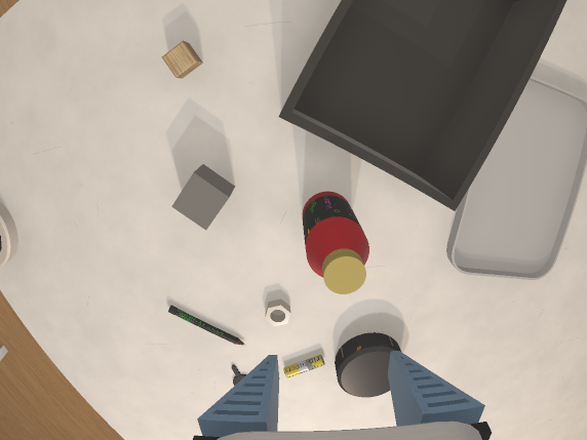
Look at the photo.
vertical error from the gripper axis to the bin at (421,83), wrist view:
120 mm up.
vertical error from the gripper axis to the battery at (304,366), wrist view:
204 mm down.
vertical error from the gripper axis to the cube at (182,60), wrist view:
141 mm up.
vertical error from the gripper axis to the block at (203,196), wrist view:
19 mm up.
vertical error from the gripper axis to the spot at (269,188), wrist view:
14 mm up.
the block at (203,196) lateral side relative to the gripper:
Left.
